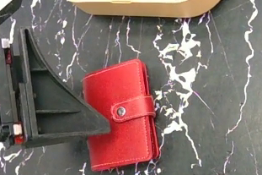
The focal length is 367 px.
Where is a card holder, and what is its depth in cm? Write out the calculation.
Position in the image: (124, 125)
Edges: (114, 65), (125, 164)
Size in the image = sqrt((125 - 114)**2 + (164 - 65)**2) = 100 px
Real size ~ 10.4 cm
Depth = focal length * real size / size in the image = 367 * 10.4 / 100 = 38.2 cm
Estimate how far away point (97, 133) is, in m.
0.348
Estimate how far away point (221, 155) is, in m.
0.340
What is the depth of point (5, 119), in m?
0.304
